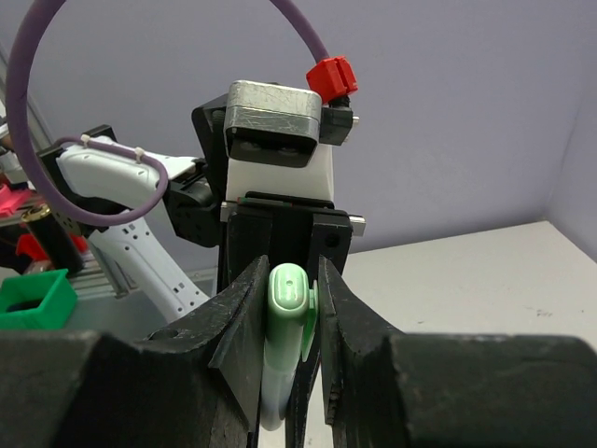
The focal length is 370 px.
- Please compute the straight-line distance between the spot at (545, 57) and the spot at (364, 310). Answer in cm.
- It's about 79.5cm.
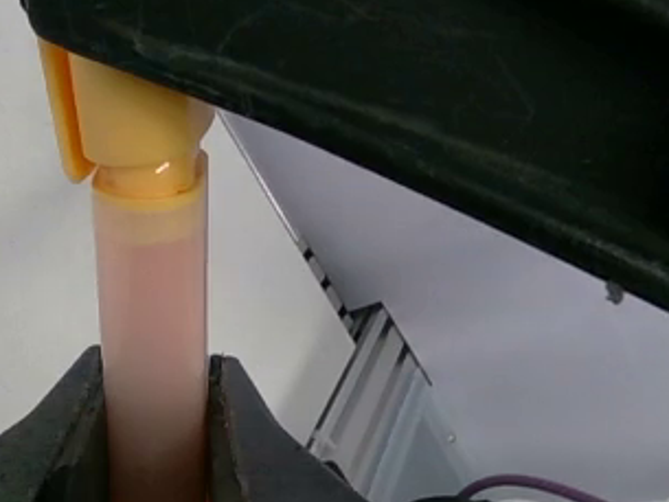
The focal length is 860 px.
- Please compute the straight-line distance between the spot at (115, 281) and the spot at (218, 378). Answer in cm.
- It's about 2.9cm.
